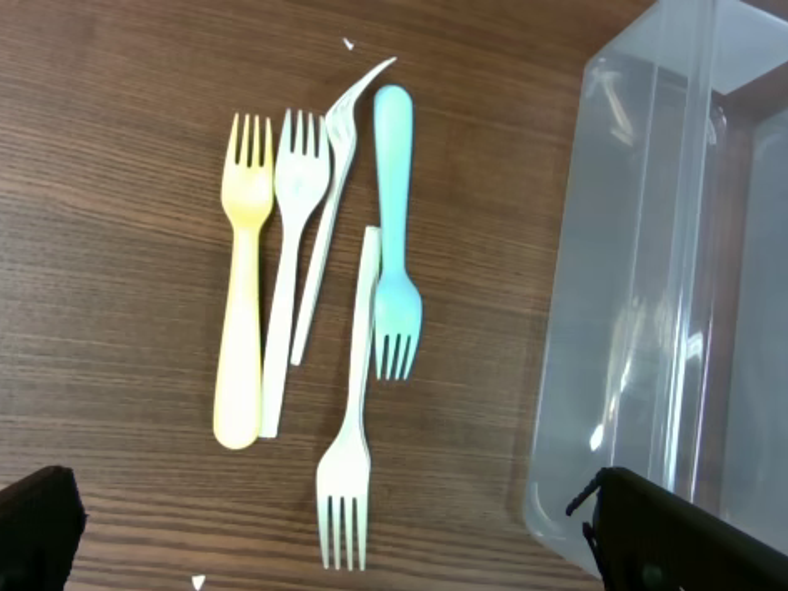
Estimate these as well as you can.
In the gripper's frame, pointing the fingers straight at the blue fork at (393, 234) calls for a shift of 2.8 cm to the right and 2.2 cm down.
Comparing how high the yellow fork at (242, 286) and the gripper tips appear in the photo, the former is higher.
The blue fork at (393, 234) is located 20.5 cm from the end effector's fingertips.
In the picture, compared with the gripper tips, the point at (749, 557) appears lower.
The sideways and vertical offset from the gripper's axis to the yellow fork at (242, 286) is 4.6 cm to the left and 3.6 cm down.
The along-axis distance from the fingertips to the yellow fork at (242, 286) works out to 16.7 cm.
